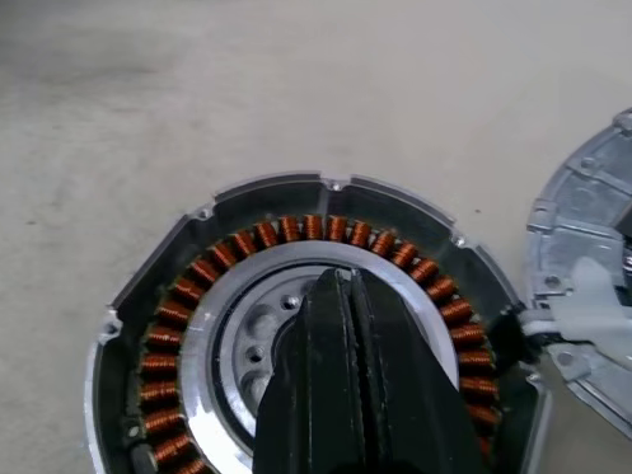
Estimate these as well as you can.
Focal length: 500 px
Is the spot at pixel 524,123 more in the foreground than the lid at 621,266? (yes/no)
No
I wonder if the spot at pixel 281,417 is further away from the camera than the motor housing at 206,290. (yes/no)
No
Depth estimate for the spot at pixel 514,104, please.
It's 0.176m away.
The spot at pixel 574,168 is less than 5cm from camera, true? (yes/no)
No
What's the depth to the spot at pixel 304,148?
It's roughly 0.160m from the lens.
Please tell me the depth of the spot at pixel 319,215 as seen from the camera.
That's 0.129m.
